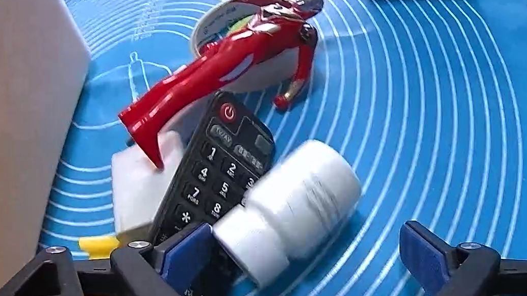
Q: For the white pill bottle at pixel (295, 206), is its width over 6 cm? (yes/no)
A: no
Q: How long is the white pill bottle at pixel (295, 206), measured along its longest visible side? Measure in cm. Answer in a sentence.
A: The object referred to as the white pill bottle at pixel (295, 206) is roughly 6.5 cm long.
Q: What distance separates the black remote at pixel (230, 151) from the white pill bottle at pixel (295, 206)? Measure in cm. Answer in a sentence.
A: The black remote at pixel (230, 151) and the white pill bottle at pixel (295, 206) are 4.5 cm apart.
